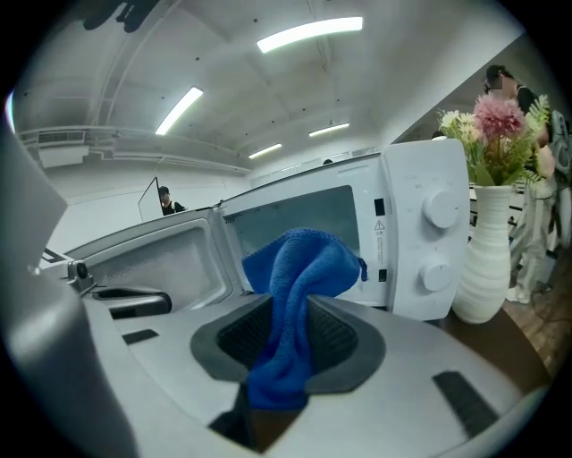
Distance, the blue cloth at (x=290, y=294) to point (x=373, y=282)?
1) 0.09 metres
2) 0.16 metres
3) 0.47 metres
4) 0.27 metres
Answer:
2
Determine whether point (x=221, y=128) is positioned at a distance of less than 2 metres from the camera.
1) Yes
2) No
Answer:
2
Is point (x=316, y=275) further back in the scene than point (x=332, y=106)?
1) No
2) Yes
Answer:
1
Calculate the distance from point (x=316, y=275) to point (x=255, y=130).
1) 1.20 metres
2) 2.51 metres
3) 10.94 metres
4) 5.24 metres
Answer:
4
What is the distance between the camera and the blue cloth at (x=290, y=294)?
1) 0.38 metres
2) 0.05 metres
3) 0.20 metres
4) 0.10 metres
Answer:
4
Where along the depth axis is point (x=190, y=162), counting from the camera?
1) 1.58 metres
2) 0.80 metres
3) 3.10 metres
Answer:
3
